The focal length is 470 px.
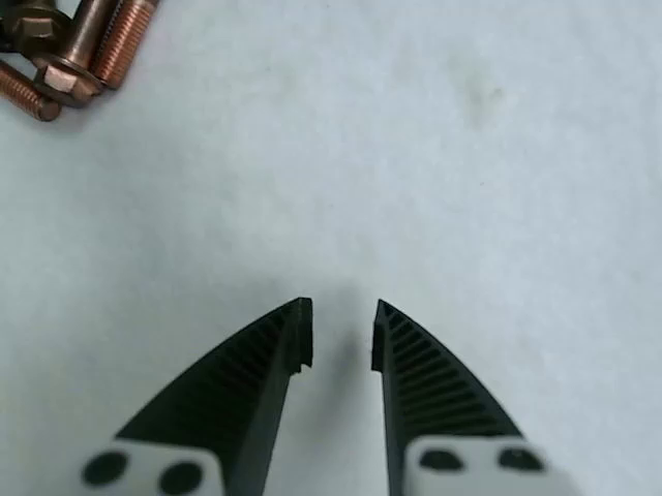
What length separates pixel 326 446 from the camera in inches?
5.72

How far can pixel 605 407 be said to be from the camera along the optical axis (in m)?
0.14

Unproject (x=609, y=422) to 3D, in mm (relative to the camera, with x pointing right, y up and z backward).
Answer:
(83, -53, -143)

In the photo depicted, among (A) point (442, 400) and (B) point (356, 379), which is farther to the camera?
(B) point (356, 379)

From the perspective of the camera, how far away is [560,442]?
0.14 meters

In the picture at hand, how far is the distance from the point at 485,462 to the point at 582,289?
3.39 inches

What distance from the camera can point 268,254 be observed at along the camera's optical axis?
0.496 feet

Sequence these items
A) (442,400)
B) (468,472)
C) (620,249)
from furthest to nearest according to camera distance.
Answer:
(620,249)
(442,400)
(468,472)

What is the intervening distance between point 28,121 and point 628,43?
7.81 inches

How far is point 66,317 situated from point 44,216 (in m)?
0.04

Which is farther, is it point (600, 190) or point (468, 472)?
point (600, 190)

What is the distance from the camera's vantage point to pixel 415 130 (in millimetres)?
150

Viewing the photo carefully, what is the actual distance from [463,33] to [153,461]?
0.477ft

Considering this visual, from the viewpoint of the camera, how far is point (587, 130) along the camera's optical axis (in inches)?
5.69

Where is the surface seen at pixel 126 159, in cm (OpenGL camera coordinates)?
(-7.1, 3.0, -15.8)

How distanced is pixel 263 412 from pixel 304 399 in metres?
0.05

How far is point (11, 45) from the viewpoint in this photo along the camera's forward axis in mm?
154

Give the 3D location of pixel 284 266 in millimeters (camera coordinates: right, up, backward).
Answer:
(-17, -6, -150)

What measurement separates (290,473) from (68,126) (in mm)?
137

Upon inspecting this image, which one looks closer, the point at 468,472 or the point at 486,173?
the point at 468,472

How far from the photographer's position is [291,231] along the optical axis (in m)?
0.15

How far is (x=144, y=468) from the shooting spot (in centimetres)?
7.3

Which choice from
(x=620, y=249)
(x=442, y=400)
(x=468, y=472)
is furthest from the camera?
(x=620, y=249)
